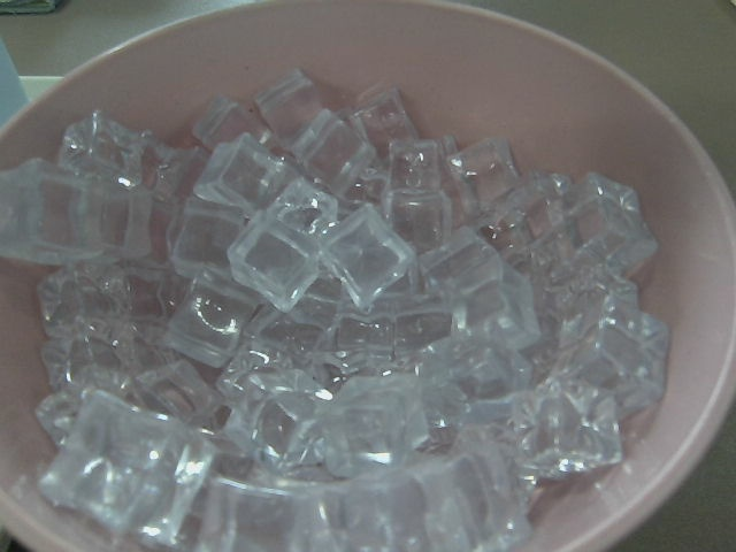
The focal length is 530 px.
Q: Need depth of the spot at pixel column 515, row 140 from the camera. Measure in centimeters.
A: 21.1 centimeters
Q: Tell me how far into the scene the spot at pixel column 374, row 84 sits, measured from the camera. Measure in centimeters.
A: 22.3 centimeters
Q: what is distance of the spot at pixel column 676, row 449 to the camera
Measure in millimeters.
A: 102 millimeters
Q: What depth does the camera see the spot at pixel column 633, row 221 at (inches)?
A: 6.5 inches
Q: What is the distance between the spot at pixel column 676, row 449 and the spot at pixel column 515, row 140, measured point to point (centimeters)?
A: 13.9 centimeters
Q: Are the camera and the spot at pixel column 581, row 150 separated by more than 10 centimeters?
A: Yes
